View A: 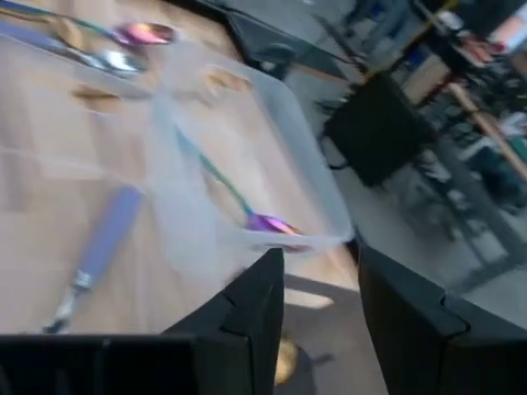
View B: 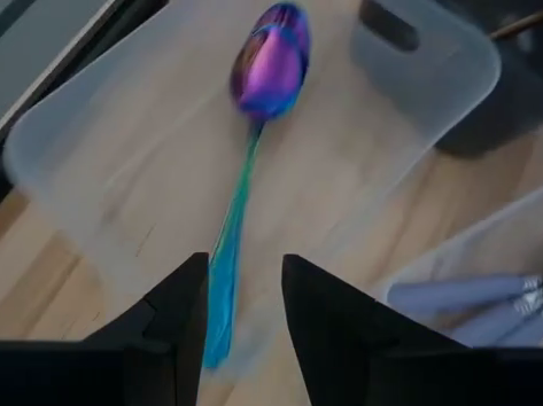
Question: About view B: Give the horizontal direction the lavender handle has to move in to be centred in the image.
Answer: Left.

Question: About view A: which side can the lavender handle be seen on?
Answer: Left.

